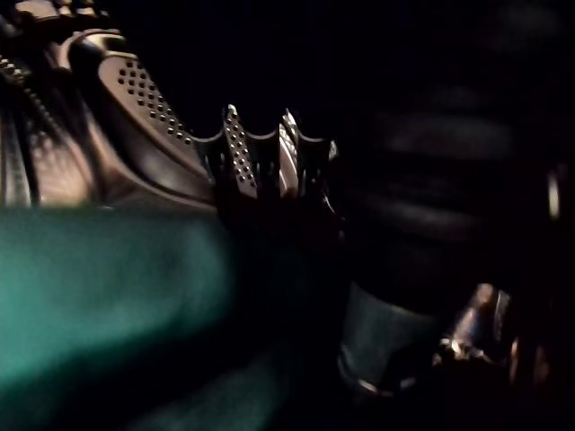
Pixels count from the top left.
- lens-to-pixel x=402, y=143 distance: 64 millimetres
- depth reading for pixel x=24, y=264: 57 millimetres
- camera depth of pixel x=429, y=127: 62 millimetres
